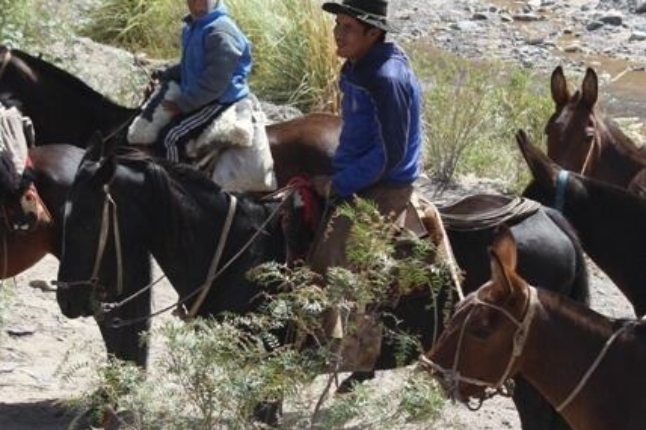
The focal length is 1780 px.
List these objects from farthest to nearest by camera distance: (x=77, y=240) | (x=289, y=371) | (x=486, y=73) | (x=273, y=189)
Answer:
(x=486, y=73), (x=273, y=189), (x=77, y=240), (x=289, y=371)

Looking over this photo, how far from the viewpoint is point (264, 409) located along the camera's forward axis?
7139mm

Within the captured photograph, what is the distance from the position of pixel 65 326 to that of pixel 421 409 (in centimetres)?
504

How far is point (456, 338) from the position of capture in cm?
686

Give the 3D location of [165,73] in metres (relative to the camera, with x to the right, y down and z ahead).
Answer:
(-0.91, -0.82, 10.30)

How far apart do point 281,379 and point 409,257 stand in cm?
138

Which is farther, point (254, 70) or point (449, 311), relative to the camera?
point (254, 70)

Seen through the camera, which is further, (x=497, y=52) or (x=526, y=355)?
(x=497, y=52)

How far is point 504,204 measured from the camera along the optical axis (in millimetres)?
8468

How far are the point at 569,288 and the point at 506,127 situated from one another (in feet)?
22.1

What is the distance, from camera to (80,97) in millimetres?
10713

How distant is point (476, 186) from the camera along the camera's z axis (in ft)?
46.7

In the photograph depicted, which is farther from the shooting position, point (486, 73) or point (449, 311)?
point (486, 73)

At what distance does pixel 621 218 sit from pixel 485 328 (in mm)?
2393

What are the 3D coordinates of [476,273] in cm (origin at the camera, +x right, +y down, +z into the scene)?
(72, 28, 841)

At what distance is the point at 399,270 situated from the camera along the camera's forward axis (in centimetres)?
700

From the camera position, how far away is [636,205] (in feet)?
29.6

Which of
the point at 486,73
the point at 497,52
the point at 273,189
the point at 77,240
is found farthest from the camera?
the point at 497,52

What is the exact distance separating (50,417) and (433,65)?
798cm

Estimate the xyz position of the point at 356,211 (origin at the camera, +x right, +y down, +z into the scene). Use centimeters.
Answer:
(14, -1, 758)

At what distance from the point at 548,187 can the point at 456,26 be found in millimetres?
12629

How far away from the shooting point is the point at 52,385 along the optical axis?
10119 millimetres

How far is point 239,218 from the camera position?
837cm
